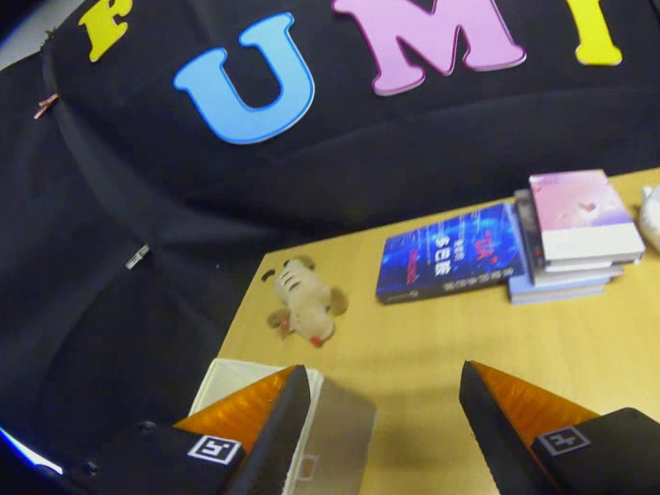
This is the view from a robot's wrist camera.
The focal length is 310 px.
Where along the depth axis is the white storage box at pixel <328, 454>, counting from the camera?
29 cm.
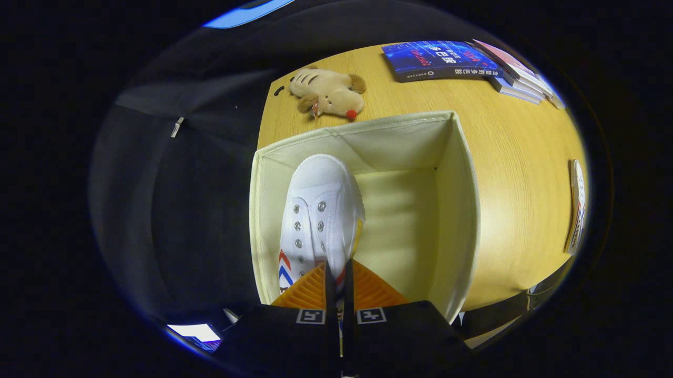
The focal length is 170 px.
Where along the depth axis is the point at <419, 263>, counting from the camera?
26 cm.
